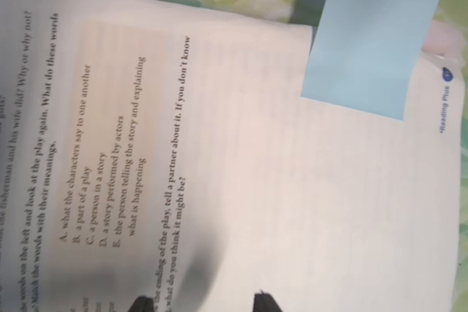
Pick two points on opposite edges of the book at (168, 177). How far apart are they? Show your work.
Physical size ≈ 13.5 cm
Endpoints: (155, 304), (186, 7)
Apparent size = √((186 - 155)² + (304 - 7)²) = 299 px
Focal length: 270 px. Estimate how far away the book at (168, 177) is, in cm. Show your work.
Depth = focal length × physical size / apparent size = 270 × 13.5 / 299 = 12.2 cm
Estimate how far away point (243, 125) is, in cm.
12.8
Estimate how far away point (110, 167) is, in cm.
12.6
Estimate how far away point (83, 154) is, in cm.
12.5
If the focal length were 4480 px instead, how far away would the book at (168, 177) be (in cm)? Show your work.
Depth = focal length × physical size / apparent size = 4480 × 13.5 / 299 = 202.3 cm
